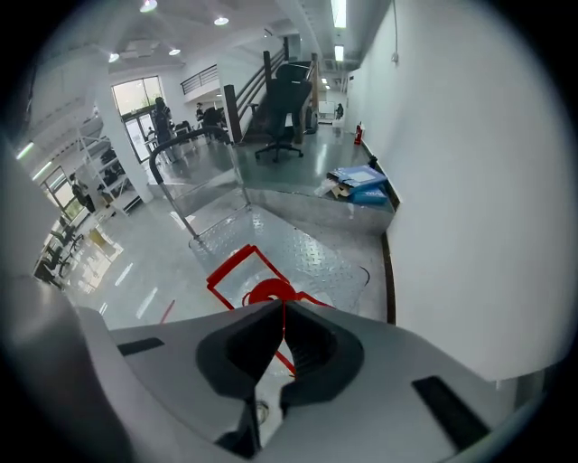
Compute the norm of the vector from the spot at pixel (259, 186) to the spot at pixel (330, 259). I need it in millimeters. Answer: 864 mm
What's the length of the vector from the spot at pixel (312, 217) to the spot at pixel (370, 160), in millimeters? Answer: 991 mm
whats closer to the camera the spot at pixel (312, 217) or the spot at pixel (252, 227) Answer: The spot at pixel (252, 227)
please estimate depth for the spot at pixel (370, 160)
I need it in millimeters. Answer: 1291 mm
